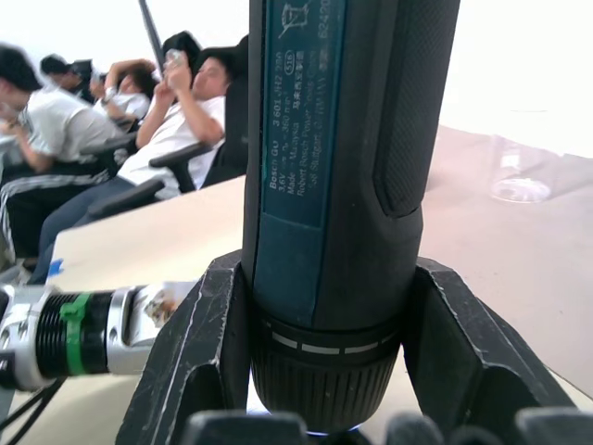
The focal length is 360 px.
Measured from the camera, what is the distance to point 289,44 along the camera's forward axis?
0.057m

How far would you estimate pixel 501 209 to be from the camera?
18.19 inches

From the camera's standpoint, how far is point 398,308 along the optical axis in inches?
2.97

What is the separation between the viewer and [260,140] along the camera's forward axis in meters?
0.063

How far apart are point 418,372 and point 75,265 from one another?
532 mm

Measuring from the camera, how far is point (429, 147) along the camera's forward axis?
6.3cm

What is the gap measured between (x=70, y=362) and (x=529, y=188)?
0.552 metres

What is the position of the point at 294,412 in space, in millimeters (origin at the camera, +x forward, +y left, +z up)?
(84, 1, -45)

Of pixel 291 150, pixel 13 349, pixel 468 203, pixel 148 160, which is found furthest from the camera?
pixel 148 160

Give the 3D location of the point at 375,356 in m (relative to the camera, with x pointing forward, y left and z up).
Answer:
(0.076, -0.016, -0.029)

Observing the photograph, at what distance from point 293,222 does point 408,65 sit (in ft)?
0.102

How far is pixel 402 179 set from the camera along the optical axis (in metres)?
0.061

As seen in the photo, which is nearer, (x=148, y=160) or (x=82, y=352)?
(x=82, y=352)

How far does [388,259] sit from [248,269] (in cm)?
2.8

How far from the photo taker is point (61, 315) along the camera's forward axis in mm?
241

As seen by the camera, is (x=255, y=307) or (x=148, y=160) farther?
(x=148, y=160)

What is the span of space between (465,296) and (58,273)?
0.542m

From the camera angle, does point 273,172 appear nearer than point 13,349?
Yes

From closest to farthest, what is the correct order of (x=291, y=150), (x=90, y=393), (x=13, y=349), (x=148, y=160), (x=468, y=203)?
1. (x=291, y=150)
2. (x=13, y=349)
3. (x=90, y=393)
4. (x=468, y=203)
5. (x=148, y=160)

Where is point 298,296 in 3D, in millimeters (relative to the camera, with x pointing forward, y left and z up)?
(68, 0, -15)

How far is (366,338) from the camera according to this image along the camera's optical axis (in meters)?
0.073

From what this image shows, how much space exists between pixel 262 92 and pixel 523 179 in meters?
0.552

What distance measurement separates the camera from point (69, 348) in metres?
0.237
